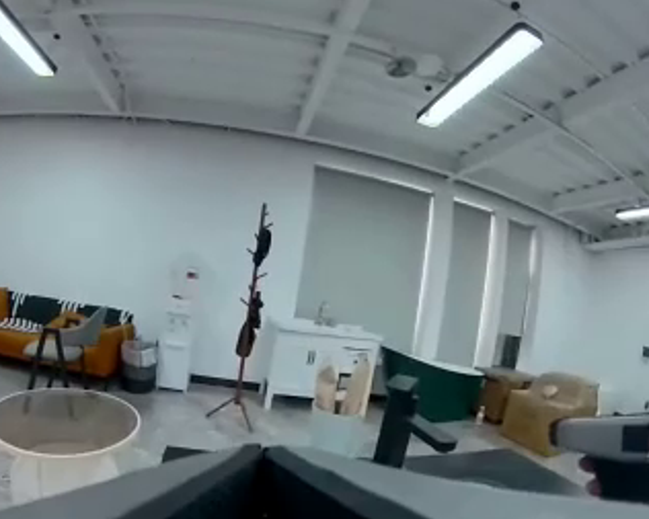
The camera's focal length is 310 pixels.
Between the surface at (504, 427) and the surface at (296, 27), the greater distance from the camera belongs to the surface at (504, 427).
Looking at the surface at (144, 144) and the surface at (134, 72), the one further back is the surface at (144, 144).
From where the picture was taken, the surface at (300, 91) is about 9.2 feet away.
